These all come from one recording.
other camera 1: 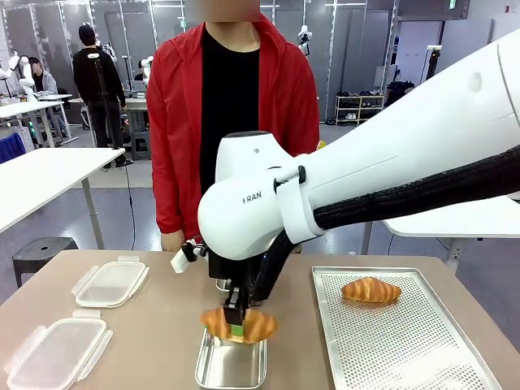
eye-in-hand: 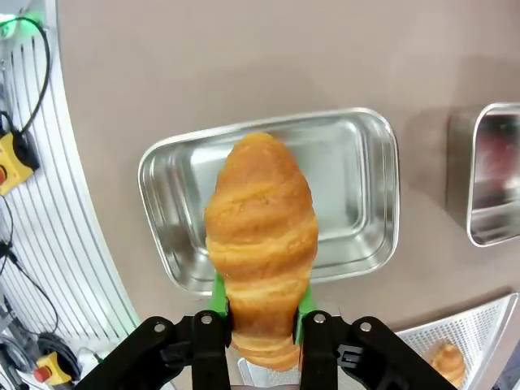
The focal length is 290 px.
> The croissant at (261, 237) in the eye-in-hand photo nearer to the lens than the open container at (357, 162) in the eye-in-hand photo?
yes
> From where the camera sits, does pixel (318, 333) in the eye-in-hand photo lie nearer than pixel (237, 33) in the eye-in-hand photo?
yes
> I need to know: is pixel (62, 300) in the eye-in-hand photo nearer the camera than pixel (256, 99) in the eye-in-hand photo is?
no
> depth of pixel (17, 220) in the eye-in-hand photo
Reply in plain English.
0.438 m from the camera.
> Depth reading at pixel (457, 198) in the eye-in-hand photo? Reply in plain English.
Estimated at 0.229 m.
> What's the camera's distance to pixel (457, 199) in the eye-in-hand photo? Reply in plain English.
0.229 m or so.
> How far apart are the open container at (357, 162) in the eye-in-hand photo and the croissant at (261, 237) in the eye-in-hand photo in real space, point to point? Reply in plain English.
approx 0.165 m
